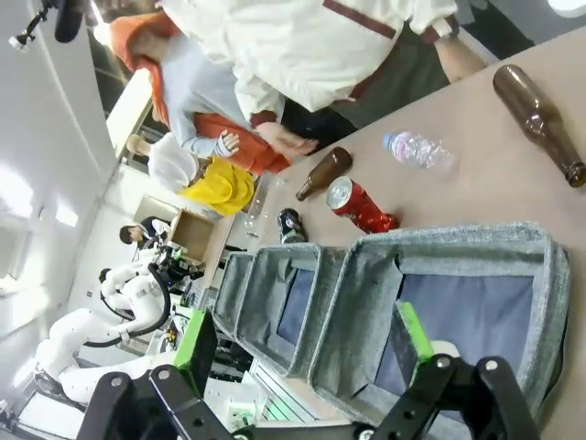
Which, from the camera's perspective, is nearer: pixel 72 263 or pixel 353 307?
pixel 353 307

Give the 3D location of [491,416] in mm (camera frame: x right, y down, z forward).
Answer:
(57, 55, 73)

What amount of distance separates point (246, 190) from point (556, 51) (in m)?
2.515

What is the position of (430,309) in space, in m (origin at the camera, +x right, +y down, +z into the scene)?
(0.169, 0.102, 0.379)

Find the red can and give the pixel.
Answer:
(359,206)

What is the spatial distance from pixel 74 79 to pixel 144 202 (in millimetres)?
2566

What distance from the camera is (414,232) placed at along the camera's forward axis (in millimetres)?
352

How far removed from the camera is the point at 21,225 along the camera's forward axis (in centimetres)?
248.4

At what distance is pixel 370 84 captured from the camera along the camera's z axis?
65.3 centimetres

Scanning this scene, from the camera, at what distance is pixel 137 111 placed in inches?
157.07

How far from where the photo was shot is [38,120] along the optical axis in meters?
2.301

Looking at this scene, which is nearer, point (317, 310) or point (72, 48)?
point (317, 310)

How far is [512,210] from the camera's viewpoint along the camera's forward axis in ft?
1.069

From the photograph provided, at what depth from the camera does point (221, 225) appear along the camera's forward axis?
281.5 centimetres

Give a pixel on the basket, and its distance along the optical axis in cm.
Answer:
(439, 240), 32.4 cm

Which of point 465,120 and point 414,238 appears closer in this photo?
point 414,238

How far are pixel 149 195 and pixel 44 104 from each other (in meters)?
2.796

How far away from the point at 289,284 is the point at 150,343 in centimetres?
278.7

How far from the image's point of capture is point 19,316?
2.726 metres
